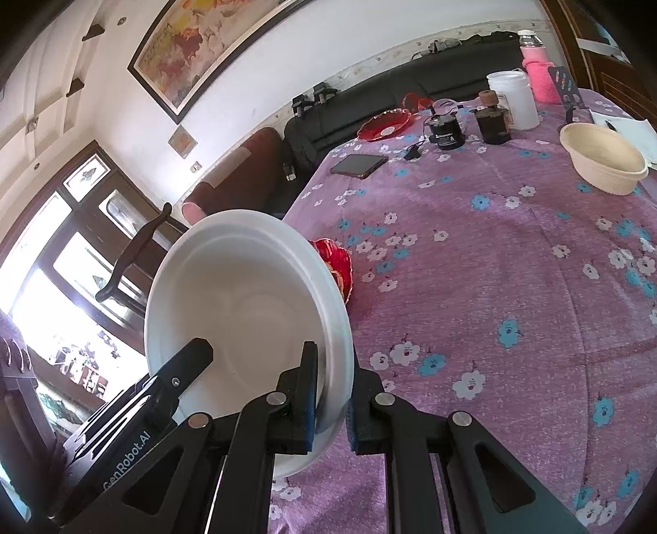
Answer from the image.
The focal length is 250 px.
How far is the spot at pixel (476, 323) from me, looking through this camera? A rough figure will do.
Roughly 18 centimeters from the viewpoint.
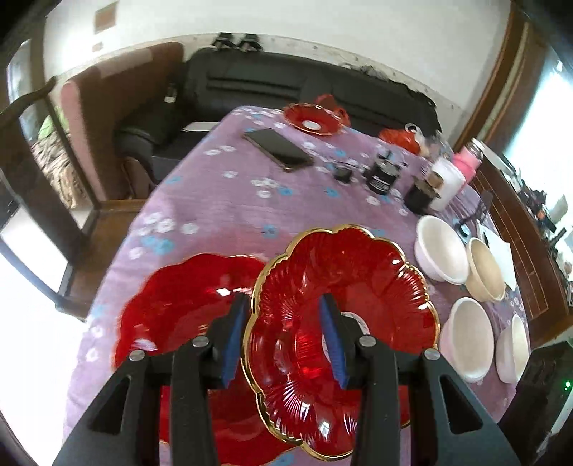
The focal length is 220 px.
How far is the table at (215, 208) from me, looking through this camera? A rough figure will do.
Roughly 30 centimeters from the viewpoint.
